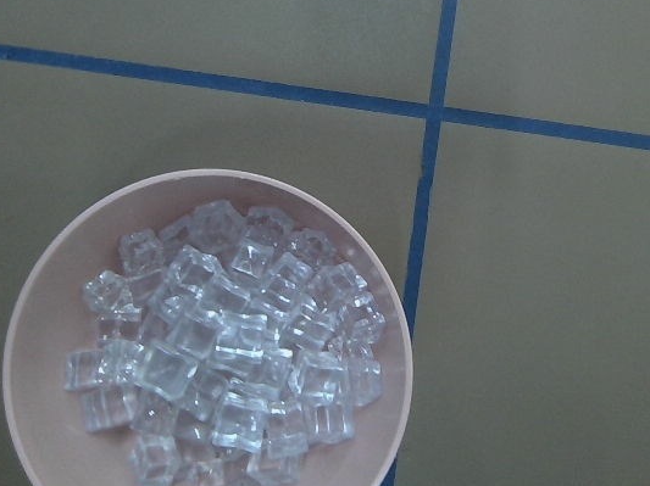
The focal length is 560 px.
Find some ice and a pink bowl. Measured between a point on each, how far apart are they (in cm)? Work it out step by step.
Ice: at (156, 456), depth: about 32.4 cm
Pink bowl: at (70, 462), depth: about 29.9 cm
Difference in the image plane: about 3.8 cm
Depth difference = 32.4 - 29.9 = 2.5 cm
Distance = sqrt(difference in the image plane^2 + depth difference^2) = sqrt(3.8^2 + 2.5^2) = 4.5 cm
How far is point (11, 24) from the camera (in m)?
0.378
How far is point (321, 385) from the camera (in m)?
0.325
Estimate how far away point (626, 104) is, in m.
0.389
